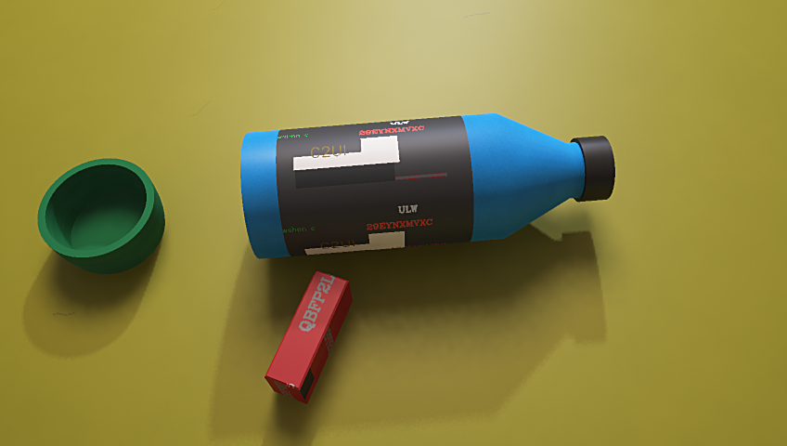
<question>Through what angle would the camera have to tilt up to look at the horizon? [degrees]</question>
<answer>61 degrees</answer>
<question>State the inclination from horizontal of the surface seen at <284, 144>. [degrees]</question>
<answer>14 degrees</answer>
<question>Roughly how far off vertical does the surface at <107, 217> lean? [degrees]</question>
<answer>90 degrees</answer>
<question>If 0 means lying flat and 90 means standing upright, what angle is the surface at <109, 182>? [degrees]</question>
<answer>82 degrees</answer>
